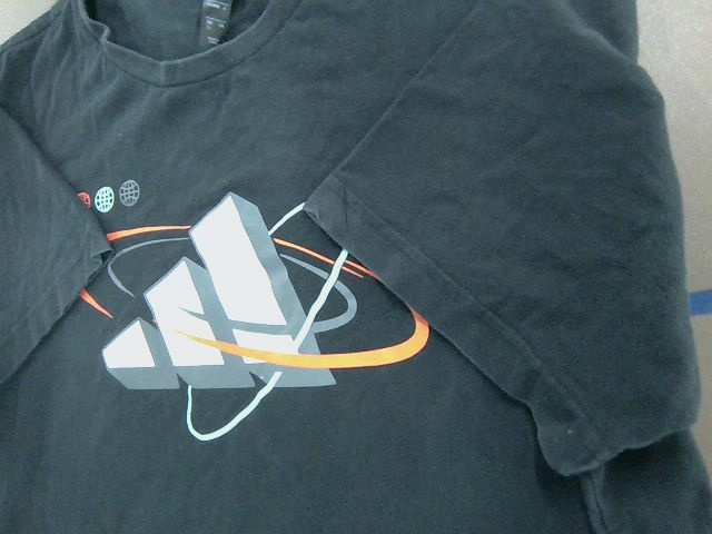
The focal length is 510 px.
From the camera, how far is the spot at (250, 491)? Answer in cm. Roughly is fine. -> roughly 28 cm
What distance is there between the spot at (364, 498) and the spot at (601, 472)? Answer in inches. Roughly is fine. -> roughly 4 in
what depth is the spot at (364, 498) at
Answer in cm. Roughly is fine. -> roughly 26 cm
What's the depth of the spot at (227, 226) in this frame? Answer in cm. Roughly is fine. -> roughly 31 cm
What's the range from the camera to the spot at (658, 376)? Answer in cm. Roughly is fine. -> roughly 20 cm
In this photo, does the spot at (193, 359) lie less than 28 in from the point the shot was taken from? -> yes
